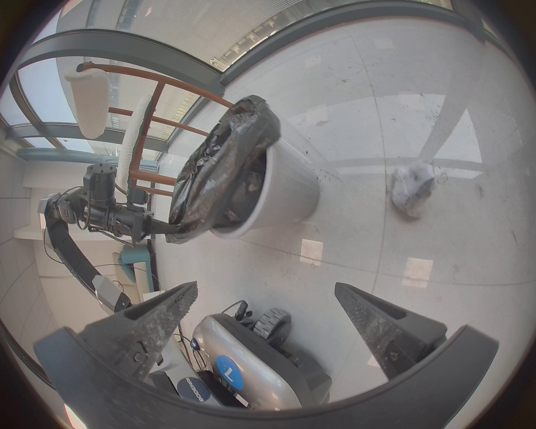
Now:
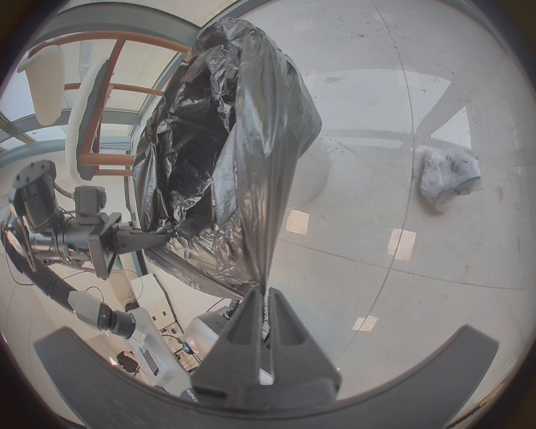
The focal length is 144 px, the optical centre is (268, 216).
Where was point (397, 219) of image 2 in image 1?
[378, 228]
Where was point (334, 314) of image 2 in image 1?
[332, 320]
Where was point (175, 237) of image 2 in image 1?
[206, 232]
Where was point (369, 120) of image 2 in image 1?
[349, 151]
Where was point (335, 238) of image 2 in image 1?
[328, 247]
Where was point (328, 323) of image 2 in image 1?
[328, 330]
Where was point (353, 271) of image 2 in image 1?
[345, 276]
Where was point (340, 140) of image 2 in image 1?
[327, 170]
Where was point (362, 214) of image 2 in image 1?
[348, 226]
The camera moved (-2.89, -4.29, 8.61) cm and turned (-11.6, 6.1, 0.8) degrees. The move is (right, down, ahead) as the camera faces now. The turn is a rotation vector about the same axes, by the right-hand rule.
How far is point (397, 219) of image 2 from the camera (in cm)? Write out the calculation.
In image 1: (378, 228)
Lens distortion: too large to triangulate
Estimated depth ≈ 22.2 cm
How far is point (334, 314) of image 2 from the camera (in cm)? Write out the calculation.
In image 1: (332, 320)
Lens distortion: too large to triangulate
Estimated depth ≈ 32.3 cm
